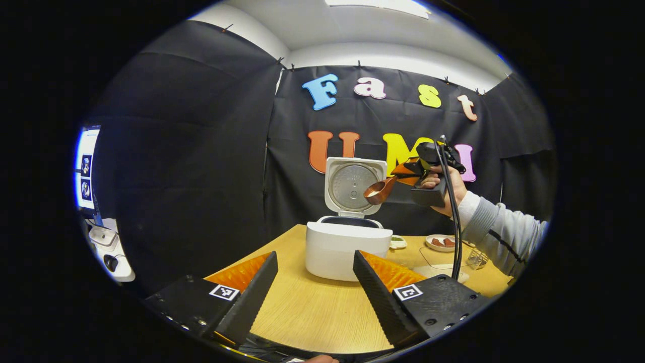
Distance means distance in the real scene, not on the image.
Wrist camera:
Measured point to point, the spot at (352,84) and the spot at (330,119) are 37.7 cm apart.
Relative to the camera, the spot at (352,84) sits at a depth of 95.0 cm.
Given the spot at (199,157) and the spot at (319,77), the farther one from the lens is the spot at (319,77).
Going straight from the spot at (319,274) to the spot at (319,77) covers 135.4 cm.
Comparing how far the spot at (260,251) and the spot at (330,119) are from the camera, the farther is the spot at (330,119).
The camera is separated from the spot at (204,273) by 58.1 cm.
